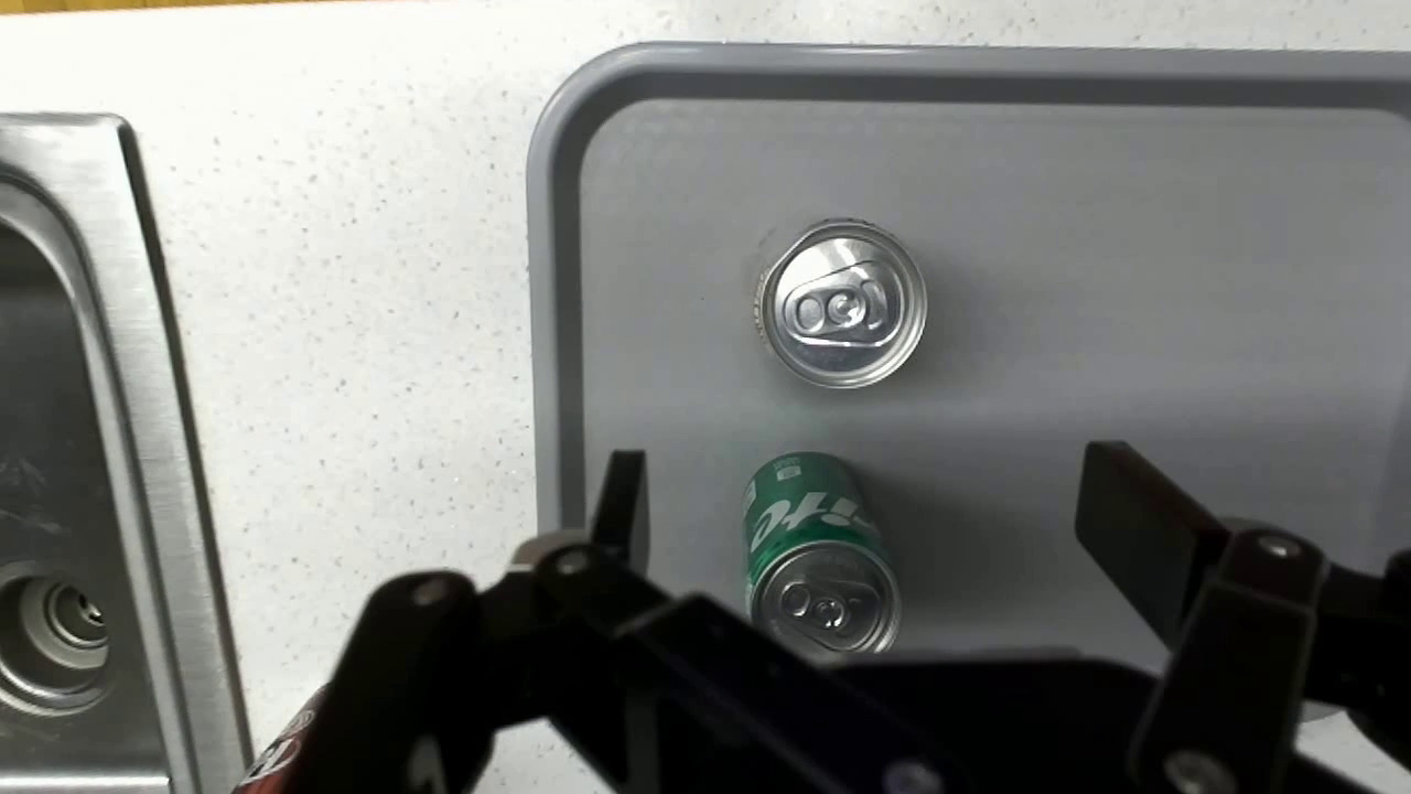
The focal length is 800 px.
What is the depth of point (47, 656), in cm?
58.6
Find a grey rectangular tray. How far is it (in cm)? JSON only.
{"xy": [1143, 202], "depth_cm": 35.2}
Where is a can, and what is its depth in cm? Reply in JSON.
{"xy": [820, 577], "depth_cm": 28.1}
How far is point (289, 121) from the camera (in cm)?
35.5
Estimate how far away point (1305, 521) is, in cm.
38.2
